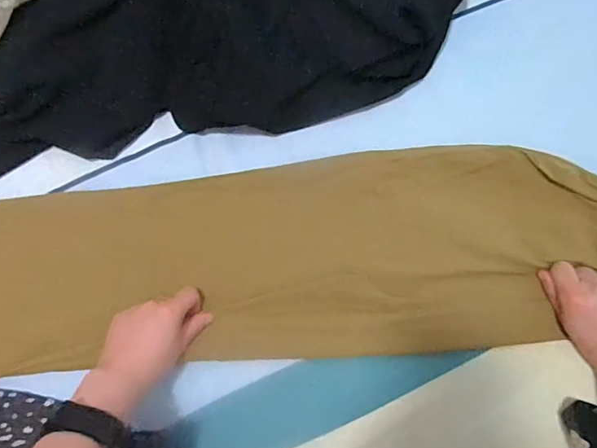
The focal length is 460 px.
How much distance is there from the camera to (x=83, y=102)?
1.726 feet

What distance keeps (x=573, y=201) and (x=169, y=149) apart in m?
0.45

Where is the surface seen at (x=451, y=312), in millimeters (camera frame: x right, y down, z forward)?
(166, 95, 503)

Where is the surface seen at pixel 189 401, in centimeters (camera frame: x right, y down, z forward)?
(-11.2, 18.2, 48.5)

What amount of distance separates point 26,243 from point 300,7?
0.39 meters

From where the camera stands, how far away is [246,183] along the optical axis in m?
0.51

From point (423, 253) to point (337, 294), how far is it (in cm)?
10.2

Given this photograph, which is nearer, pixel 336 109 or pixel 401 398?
pixel 401 398

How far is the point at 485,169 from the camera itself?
19.19 inches

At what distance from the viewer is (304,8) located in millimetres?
479

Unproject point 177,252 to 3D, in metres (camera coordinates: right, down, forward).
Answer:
(-0.133, 0.031, 0.508)

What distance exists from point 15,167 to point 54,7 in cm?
18.6

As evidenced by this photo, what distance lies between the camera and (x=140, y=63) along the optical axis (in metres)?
0.51

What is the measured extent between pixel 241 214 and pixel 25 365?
27.3 cm

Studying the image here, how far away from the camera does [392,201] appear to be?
49.3 cm

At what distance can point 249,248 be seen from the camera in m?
0.51

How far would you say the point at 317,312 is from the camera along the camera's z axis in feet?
1.66

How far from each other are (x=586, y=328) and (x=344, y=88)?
13.75 inches

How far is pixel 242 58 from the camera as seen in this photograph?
1.640ft
